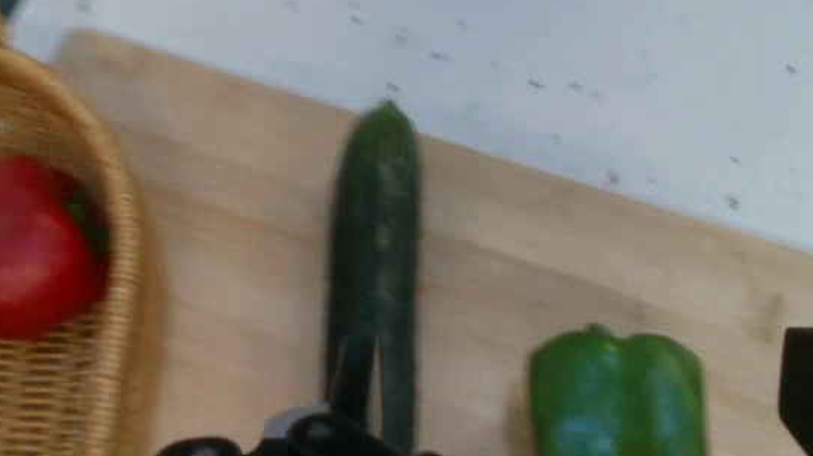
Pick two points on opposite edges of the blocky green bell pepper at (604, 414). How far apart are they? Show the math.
Real size ≈ 6.3 cm
Edges: (532, 419), (705, 408)
Apparent size = sqrt((705 - 532)^2 + (419 - 408)^2) = 173 px
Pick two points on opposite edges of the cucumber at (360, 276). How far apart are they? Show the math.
Real size ≈ 3.7 cm
Edges: (328, 276), (416, 278)
Apparent size = sqrt((416 - 328)^2 + (278 - 276)^2) = 88 px
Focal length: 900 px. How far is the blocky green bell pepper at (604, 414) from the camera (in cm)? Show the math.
Depth = focal length * real size / apparent size = 900 * 6.3 / 173 = 32.8 cm
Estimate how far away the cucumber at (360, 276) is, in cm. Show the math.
Depth = focal length * real size / apparent size = 900 * 3.7 / 88 = 37.8 cm
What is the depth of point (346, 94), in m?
0.48
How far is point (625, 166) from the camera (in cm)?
43.2
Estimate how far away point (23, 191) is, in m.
0.37
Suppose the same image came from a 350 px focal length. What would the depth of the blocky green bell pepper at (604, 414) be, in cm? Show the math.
Depth = focal length * real size / apparent size = 350 * 6.3 / 173 = 12.7 cm
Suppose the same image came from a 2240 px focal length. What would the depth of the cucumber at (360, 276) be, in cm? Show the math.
Depth = focal length * real size / apparent size = 2240 * 3.7 / 88 = 94.2 cm
